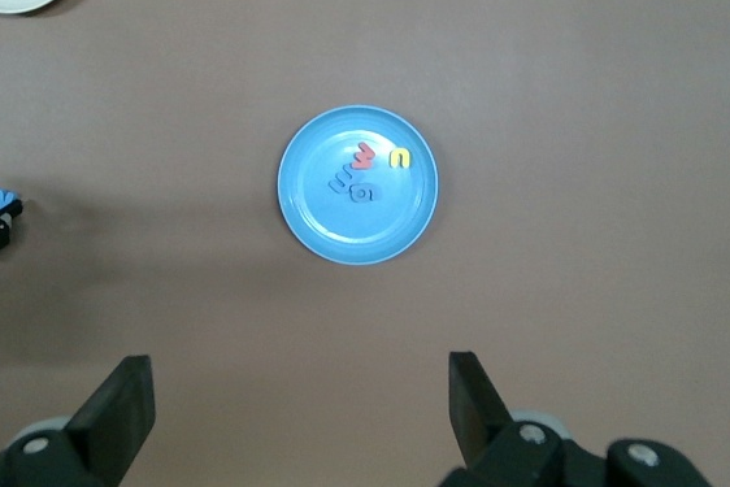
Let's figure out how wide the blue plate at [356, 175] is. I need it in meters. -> 0.196 m
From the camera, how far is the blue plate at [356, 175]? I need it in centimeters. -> 63.8 cm
